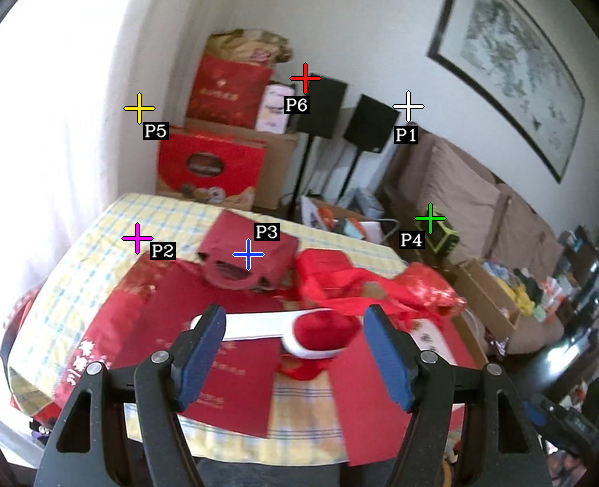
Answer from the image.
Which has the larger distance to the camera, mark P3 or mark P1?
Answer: Checking mark P3 against mark P1, the farther from the camera turns out to be mark P1.
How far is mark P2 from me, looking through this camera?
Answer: Seen from the camera, mark P2 lies at a depth of 12.0 in.
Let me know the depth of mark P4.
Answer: The distance from the camera to mark P4 is 26.8 in.
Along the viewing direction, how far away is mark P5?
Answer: From the lens, mark P5 is about 14.0 in away.
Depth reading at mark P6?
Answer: The depth of mark P6 is 36.4 in.
